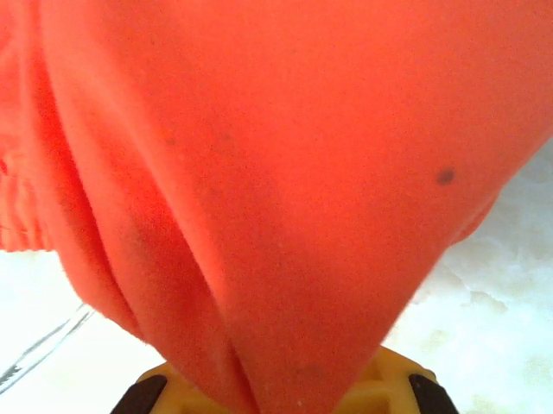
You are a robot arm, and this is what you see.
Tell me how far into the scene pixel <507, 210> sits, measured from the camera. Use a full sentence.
Pixel <507, 210> lies at roughly 14.9 centimetres from the camera.
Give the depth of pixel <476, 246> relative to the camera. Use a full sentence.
The camera is separated from pixel <476, 246> by 15.1 centimetres.
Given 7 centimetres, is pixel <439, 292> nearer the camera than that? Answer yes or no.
no
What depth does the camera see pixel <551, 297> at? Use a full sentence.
From the look of it, pixel <551, 297> is 15.2 centimetres from the camera.
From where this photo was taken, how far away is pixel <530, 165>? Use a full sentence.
In camera coordinates, pixel <530, 165> has a depth of 14.7 centimetres.
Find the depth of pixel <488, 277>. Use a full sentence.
Pixel <488, 277> has a depth from the camera of 15.2 centimetres.
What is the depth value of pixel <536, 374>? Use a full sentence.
From the lens, pixel <536, 374> is about 15.5 centimetres away.
